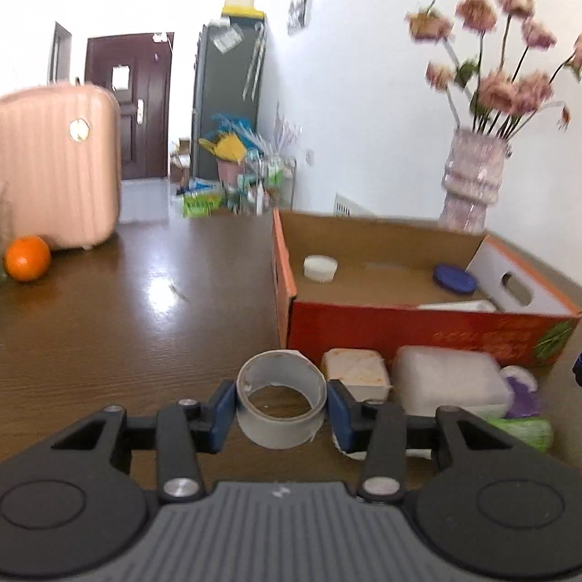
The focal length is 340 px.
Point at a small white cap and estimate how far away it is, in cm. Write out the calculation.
Location: (321, 268)
Opposite edges: (303, 269), (337, 269)
Size in pixels = 337 − 303 = 34 px
Actual size ≈ 4.1 cm
Depth = focal length × actual size ÷ size in pixels = 340 × 4.1 ÷ 34 = 41.0 cm
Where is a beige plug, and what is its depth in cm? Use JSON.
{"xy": [357, 374], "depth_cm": 23.3}
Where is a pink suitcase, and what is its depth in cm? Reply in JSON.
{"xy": [33, 168], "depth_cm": 33.9}
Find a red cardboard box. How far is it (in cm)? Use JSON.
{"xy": [423, 333], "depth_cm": 25.7}
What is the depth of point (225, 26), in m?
2.201
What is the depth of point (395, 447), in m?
0.074
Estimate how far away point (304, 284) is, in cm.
40.8
